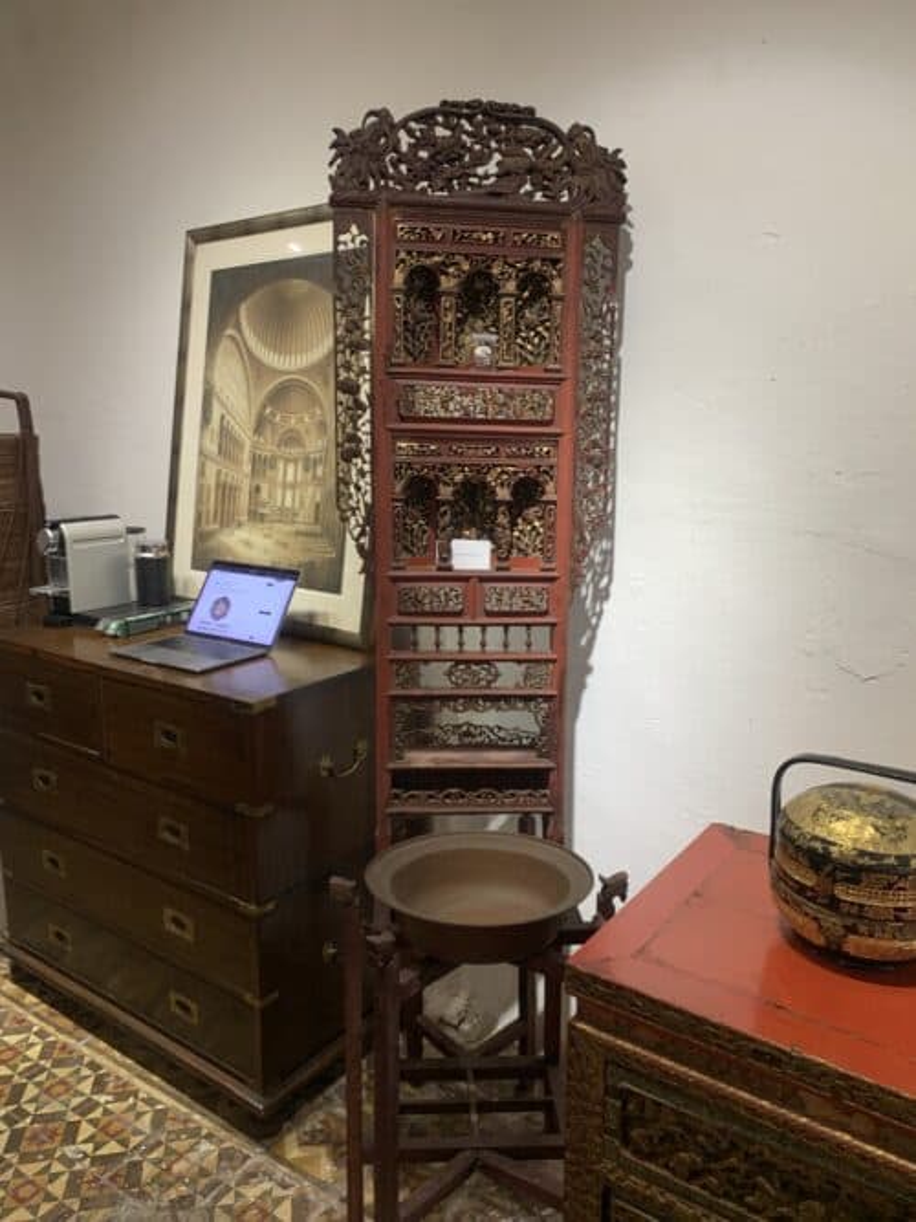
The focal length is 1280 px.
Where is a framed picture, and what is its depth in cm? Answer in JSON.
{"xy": [262, 418], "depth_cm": 318.0}
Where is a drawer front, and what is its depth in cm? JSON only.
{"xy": [184, 742], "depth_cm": 272.3}
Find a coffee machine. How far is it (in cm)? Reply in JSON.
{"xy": [85, 567], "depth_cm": 327.4}
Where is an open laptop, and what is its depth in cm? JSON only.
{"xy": [224, 620], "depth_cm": 306.0}
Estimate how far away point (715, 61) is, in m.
2.436
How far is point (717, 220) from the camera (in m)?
2.483
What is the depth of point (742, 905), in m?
2.153
